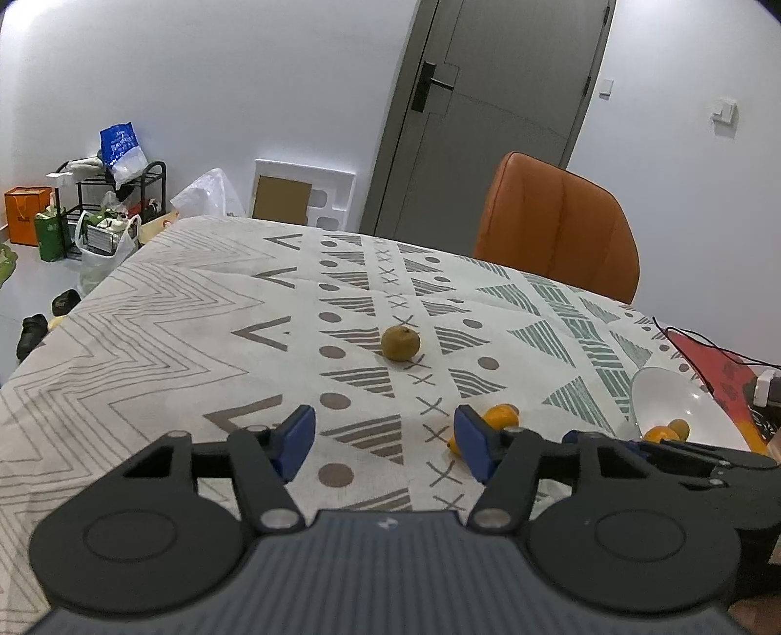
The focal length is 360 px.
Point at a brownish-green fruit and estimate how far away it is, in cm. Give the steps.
Pixel: (400, 342)
Endpoints: (380, 343), (420, 343)
Apparent size = 420 − 380 = 40 px
Physical size ≈ 2.8 cm
Depth = focal length × physical size ÷ apparent size = 360 × 2.8 ÷ 40 = 25.2 cm
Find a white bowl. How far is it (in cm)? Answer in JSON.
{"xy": [663, 395], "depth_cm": 27.5}
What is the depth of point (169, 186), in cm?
141.7
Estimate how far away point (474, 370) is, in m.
0.27
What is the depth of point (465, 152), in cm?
145.4
